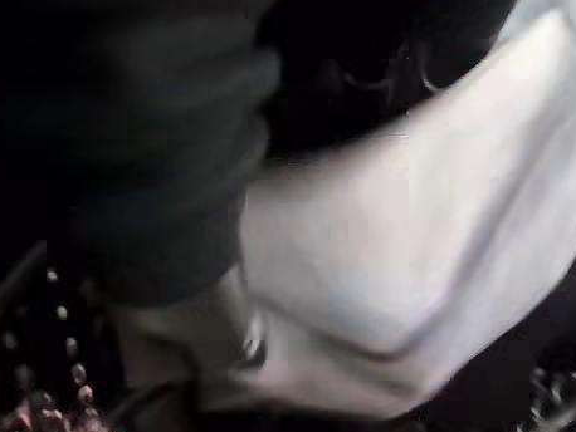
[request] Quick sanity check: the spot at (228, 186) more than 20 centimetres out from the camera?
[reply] Nope.
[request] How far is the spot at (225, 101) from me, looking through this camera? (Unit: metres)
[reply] About 0.071 metres.
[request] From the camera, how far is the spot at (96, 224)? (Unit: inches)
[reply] About 3.2 inches.
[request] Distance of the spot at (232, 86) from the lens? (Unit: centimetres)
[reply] About 7.1 centimetres.
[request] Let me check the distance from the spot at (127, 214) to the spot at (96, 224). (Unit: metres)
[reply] About 0.007 metres.
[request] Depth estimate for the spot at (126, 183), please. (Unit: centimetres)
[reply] About 7.6 centimetres.
